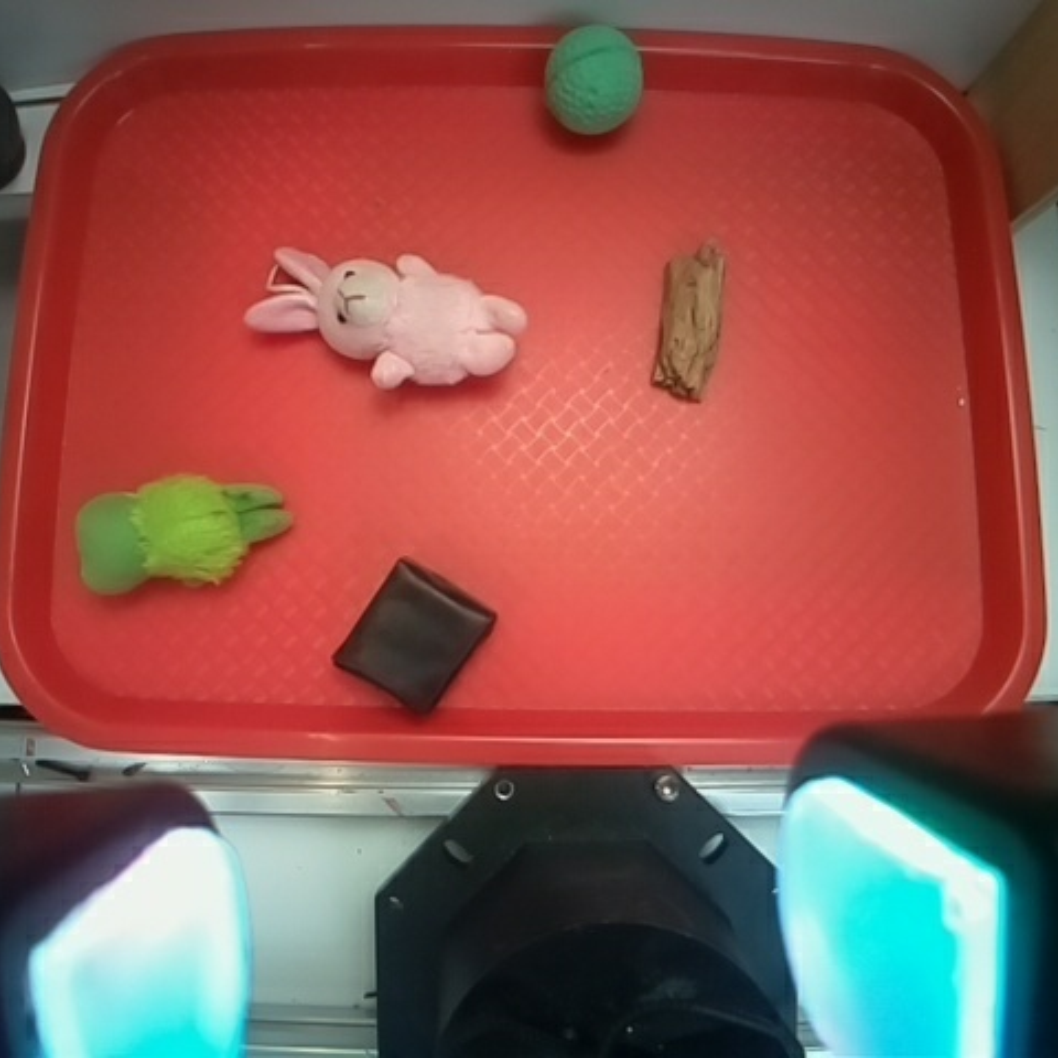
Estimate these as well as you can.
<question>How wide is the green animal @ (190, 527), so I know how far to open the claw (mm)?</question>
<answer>39 mm</answer>
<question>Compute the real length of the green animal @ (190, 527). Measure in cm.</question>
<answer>7.7 cm</answer>
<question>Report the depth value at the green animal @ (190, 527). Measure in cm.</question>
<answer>25.6 cm</answer>
